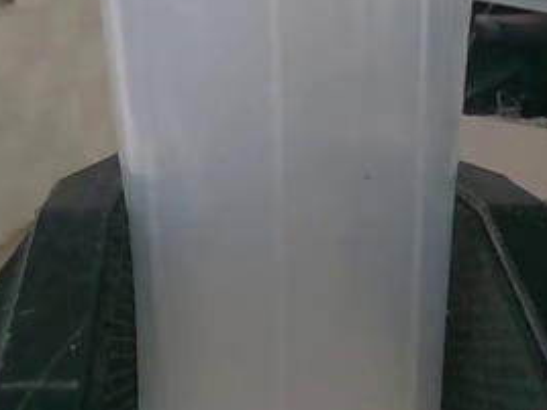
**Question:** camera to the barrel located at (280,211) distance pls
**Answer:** 7 cm.

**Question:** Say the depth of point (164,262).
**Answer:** 8 cm.

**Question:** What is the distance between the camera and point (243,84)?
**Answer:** 7 cm.

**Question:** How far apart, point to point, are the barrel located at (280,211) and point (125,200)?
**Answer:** 2 cm.

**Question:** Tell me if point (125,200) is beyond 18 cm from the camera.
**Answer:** No.

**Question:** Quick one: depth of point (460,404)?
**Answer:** 8 cm.

